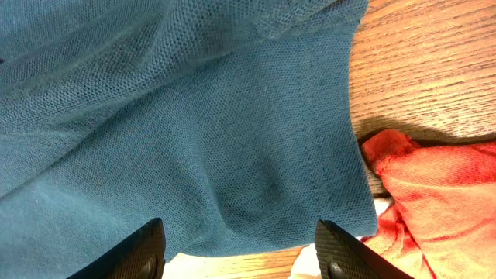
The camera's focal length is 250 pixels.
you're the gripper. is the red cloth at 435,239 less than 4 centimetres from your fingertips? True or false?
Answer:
False.
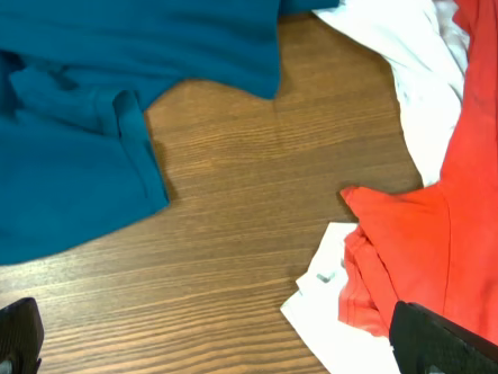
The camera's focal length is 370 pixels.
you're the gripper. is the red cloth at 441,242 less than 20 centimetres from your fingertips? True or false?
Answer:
False.
